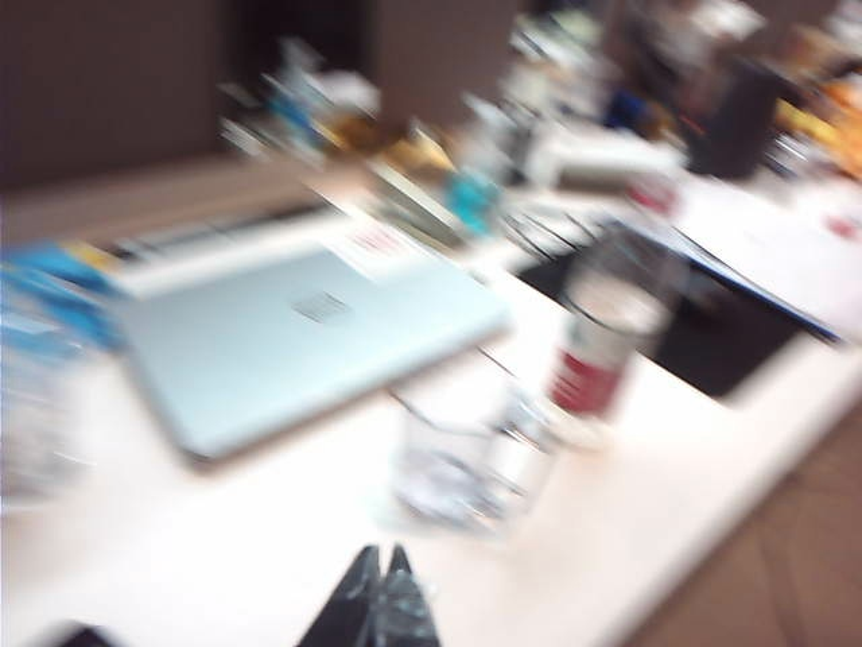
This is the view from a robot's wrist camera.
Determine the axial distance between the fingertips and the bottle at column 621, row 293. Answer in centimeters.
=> 31.1 centimeters.
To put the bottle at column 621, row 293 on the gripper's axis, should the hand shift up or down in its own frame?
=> Down.
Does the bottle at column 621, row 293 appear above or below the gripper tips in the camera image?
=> Above.
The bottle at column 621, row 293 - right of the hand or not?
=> Yes.
